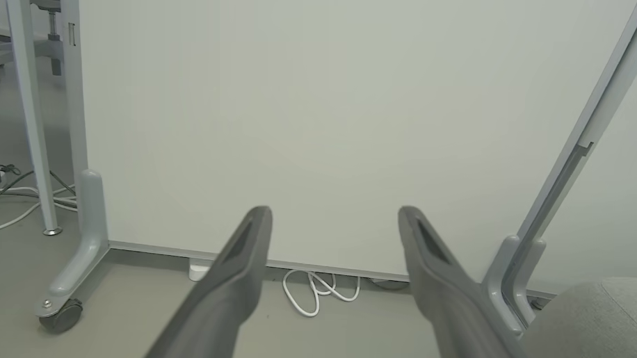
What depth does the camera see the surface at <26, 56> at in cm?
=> 72.9 cm.
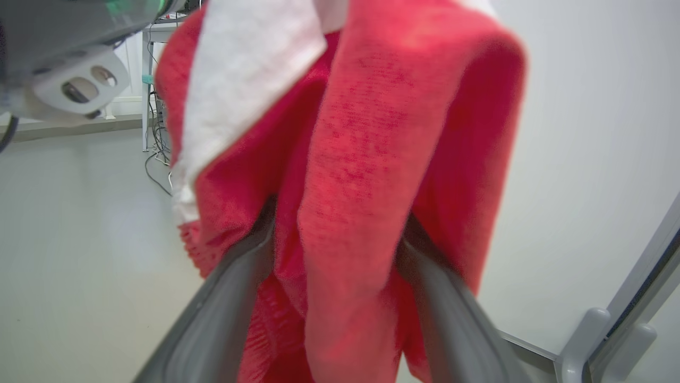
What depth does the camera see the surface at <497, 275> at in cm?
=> 59.8 cm.
